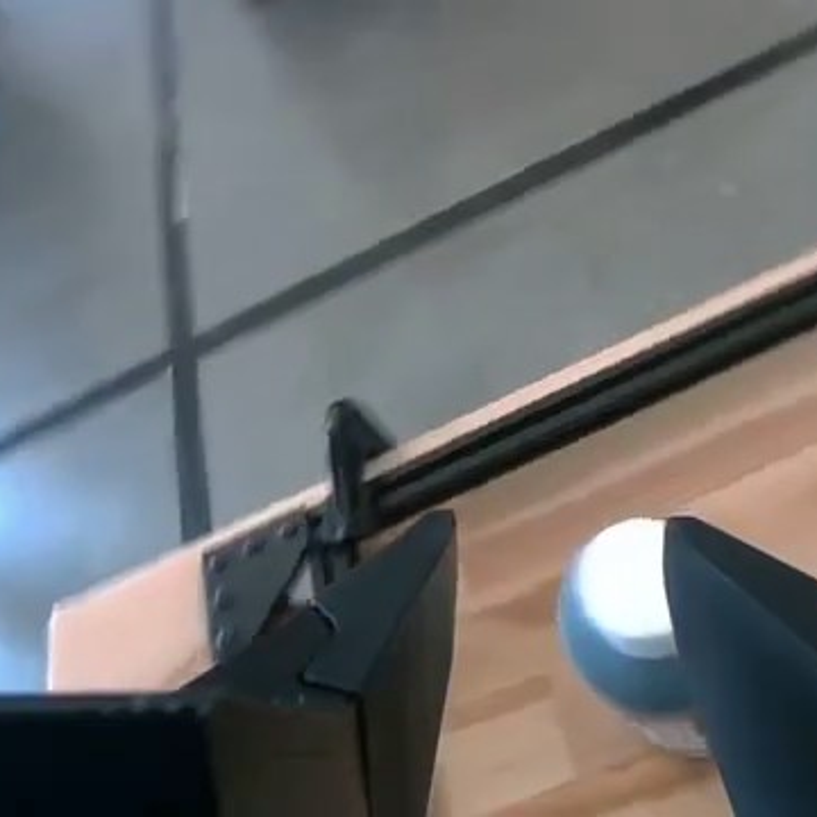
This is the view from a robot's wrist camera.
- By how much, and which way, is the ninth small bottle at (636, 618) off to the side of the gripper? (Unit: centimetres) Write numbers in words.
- Right three centimetres
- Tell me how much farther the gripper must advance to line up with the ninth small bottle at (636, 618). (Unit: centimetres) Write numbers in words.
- Seven centimetres
